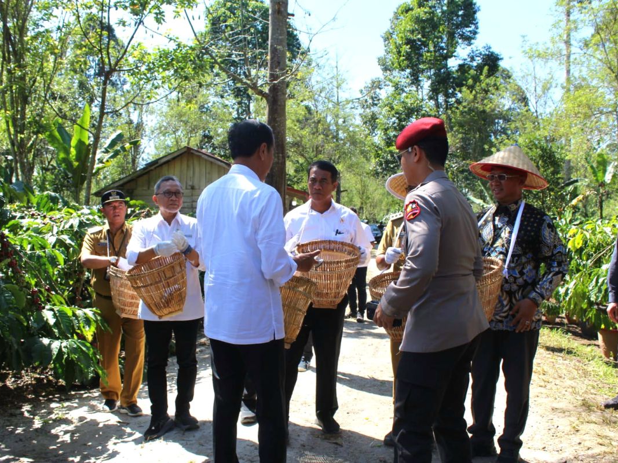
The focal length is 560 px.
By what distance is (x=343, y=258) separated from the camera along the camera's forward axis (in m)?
4.32

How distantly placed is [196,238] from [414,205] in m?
2.17

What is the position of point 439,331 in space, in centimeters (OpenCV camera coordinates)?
(68, 52, 293)

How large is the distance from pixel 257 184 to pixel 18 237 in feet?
8.24

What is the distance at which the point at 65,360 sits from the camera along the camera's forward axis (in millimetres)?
4034

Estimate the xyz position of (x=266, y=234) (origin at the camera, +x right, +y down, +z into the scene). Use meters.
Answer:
(-0.23, 0.01, 3.11)

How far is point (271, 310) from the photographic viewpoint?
3198 mm

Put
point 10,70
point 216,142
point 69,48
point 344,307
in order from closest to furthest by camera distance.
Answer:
1. point 344,307
2. point 10,70
3. point 69,48
4. point 216,142

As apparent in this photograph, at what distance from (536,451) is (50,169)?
21500 mm

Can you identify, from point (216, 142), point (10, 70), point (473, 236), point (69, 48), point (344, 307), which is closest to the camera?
point (473, 236)

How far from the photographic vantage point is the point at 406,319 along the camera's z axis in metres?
3.43

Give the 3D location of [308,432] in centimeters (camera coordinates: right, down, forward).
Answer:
(0, 163, 457)

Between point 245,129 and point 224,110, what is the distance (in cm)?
3499

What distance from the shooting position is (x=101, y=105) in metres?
13.5

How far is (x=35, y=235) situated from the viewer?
4.60 metres

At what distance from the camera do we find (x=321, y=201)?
4.78 metres

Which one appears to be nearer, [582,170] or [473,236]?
[473,236]

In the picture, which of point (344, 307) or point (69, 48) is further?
point (69, 48)

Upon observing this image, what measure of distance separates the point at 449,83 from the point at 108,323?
107 ft

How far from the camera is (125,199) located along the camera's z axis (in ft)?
19.0

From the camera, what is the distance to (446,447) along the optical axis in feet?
10.6

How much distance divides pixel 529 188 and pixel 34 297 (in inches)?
154
